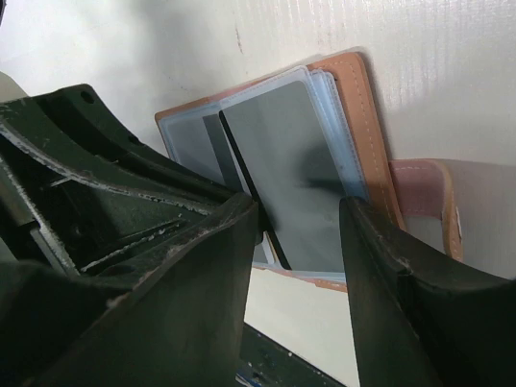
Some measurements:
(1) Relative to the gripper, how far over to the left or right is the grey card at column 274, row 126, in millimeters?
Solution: Left: 11 mm.
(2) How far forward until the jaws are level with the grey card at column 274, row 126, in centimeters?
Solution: 3.2 cm.
